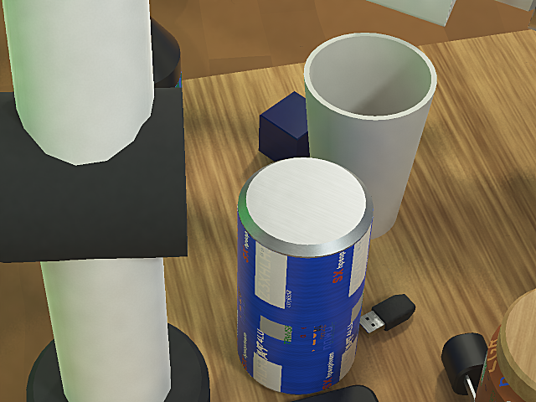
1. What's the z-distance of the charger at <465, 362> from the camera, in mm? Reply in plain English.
The depth at the charger at <465, 362> is 630 millimetres.
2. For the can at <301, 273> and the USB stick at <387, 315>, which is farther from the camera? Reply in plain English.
Of the can at <301, 273> and the USB stick at <387, 315>, the one farther from the camera is the USB stick.
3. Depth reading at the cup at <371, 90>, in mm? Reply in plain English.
The range from the camera to the cup at <371, 90> is 706 millimetres.
